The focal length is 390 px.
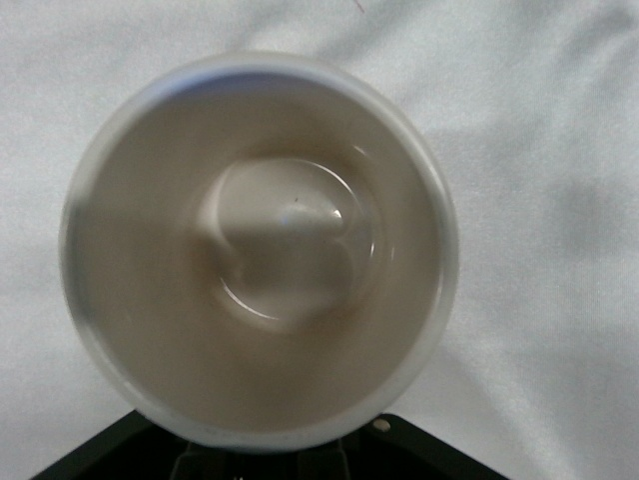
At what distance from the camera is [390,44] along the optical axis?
0.161m

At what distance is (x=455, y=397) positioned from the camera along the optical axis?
0.167 m

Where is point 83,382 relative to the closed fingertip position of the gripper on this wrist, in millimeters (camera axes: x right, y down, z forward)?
(-110, 11, 29)

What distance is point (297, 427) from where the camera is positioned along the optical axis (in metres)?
0.093

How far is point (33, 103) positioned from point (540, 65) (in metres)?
0.229

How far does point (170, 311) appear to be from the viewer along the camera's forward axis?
0.118 m

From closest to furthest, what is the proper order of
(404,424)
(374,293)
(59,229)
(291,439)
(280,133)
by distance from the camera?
(291,439) < (404,424) < (280,133) < (374,293) < (59,229)

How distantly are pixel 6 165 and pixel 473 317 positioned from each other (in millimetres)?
233

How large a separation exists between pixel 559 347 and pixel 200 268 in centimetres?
15.0

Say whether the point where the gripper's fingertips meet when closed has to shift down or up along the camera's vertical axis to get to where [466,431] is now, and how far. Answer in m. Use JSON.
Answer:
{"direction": "down", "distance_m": 0.023}

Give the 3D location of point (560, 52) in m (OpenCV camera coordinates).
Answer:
(0.094, -0.074, 0.151)

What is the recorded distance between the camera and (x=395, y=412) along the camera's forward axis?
6.71 inches

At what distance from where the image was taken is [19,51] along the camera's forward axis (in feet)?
0.603

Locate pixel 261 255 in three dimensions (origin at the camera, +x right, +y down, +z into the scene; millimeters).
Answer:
(-25, 6, 160)

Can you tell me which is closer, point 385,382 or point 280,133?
point 385,382

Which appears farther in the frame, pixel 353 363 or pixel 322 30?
pixel 322 30

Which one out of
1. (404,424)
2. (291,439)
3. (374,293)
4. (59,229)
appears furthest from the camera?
(59,229)

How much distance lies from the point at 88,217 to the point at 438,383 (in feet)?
0.484

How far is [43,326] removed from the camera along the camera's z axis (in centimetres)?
19.4

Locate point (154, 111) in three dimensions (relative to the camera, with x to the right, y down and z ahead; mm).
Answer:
(-40, -31, 92)

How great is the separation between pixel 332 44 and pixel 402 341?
0.409ft

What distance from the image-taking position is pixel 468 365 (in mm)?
165

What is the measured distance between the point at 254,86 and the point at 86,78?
0.130m

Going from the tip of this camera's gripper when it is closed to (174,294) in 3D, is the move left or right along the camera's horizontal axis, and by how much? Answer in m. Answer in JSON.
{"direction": "left", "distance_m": 0.037}

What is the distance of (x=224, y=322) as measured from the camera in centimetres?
14.4

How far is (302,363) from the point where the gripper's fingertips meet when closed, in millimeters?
34

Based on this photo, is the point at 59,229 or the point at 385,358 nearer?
the point at 385,358
